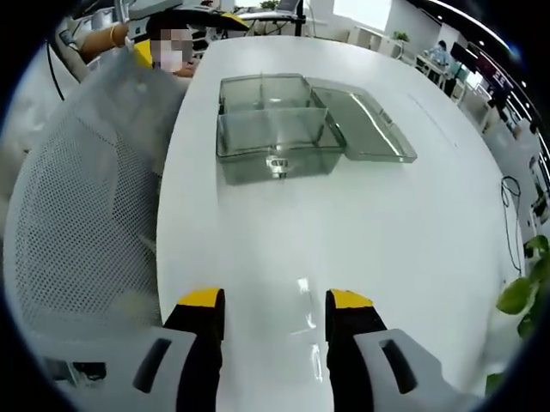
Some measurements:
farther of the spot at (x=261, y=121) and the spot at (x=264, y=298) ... the spot at (x=261, y=121)
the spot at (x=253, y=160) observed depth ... 14.3 cm
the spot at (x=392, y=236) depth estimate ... 16.1 cm
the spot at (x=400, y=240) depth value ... 15.9 cm
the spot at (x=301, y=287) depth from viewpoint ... 14.0 cm
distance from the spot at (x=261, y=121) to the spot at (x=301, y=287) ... 15.9 cm
